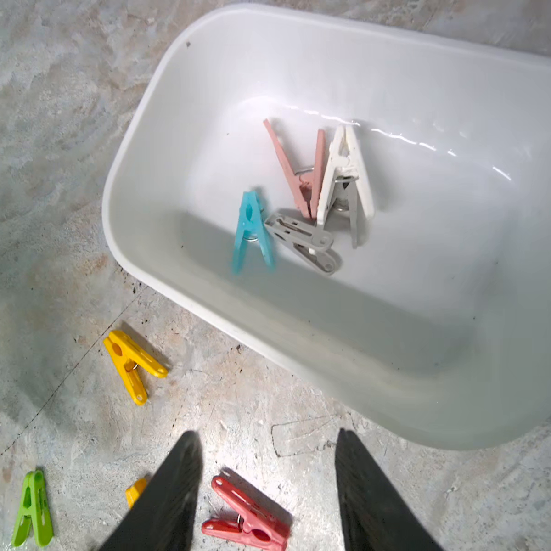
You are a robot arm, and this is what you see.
To bring the red peg seen at x=246, y=520 to the white peg seen at x=345, y=170, should the robot move it toward the left or the right side of the image?

right

If the pink peg seen at x=292, y=176 had to go to where the teal peg seen at x=250, y=233 is, what would the move be in the camera's left/right, up/down and forward/back directions? (in centimeters) Round it.

3 to the left, 4 down, 1 forward

Vertically in the image, from the white peg seen at x=345, y=170 to the red peg seen at x=246, y=520: up or down?

down

Which lateral direction increases the gripper's distance from the grey peg seen at x=303, y=241?

left

In the image, going from the red peg seen at x=246, y=520 to the grey peg seen at x=303, y=241, is the direction up or down?

up

